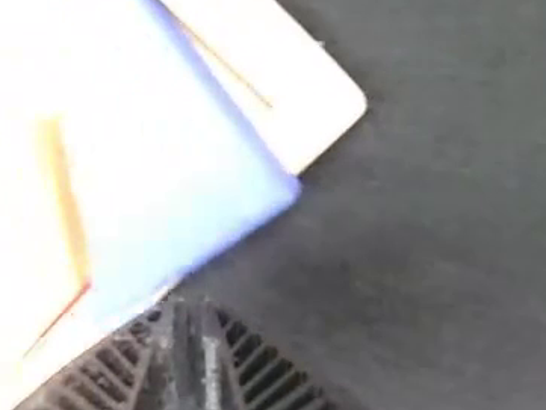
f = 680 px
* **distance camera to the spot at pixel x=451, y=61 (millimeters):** 126
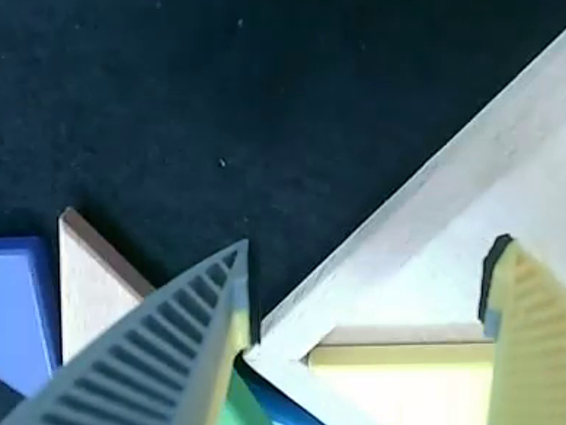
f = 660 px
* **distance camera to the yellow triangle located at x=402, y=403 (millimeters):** 162
